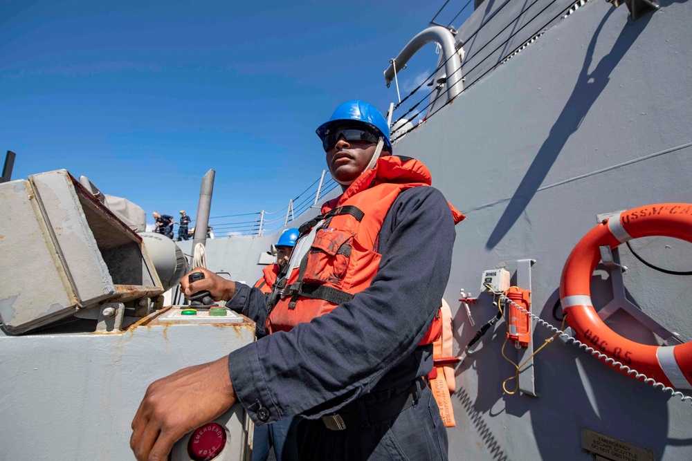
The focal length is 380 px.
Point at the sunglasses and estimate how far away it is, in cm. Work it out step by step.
Position in the image: (348, 137)
Opposite edges: (322, 139), (378, 135)
Size in pixels = sqrt((378 - 322)**2 + (139 - 135)**2) = 56 px
Physical size ~ 19.2 cm
Distance = focal length * physical size / size in pixels = 380 * 19.2 / 56 = 130.3 cm
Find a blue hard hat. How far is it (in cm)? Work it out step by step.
Position in the image: (360, 117)
Opposite edges: (331, 115), (388, 125)
Size in pixels = sqrt((388 - 331)**2 + (125 - 115)**2) = 58 px
Physical size ~ 20.9 cm
Distance = focal length * physical size / size in pixels = 380 * 20.9 / 58 = 136.9 cm
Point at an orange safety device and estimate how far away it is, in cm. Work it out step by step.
Position in the image: (346, 247)
Opposite edges: (275, 331), (412, 158)
Size in pixels = sqrt((412 - 275)**2 + (331 - 158)**2) = 221 px
Physical size ~ 56.2 cm
Distance = focal length * physical size / size in pixels = 380 * 56.2 / 221 = 96.6 cm
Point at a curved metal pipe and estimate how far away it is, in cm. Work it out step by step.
Position in the image: (446, 54)
Opposite edges: (403, 48), (461, 66)
Size in pixels = sqrt((461 - 403)**2 + (66 - 48)**2) = 61 px
Physical size ~ 51.4 cm
Distance = focal length * physical size / size in pixels = 380 * 51.4 / 61 = 320.2 cm
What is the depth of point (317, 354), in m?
0.69
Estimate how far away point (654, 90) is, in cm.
123.8
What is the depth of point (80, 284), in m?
0.77
